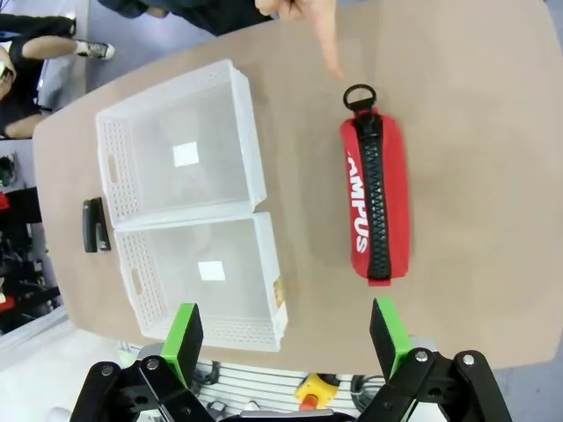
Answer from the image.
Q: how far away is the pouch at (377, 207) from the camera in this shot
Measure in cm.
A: 33.8
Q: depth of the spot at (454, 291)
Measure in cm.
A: 41.9
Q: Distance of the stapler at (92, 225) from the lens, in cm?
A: 59.2
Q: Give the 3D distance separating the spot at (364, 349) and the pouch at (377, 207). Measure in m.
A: 0.274
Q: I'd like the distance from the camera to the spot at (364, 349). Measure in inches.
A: 19.0
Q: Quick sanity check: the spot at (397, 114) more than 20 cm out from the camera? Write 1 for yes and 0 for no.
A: 1
